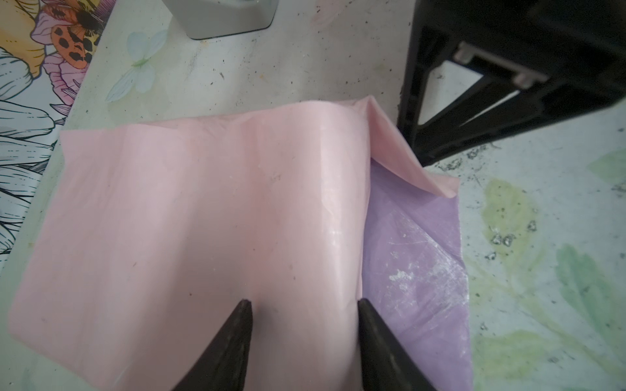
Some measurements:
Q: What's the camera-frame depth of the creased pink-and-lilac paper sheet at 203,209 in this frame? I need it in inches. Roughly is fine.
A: 5 inches
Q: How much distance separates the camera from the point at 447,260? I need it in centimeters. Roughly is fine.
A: 14 centimeters
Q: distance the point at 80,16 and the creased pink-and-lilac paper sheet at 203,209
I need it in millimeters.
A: 467 millimeters
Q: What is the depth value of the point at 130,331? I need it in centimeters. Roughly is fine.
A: 11 centimeters
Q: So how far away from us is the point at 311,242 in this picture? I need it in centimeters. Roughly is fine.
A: 8 centimeters
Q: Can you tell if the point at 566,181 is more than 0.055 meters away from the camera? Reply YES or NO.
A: YES
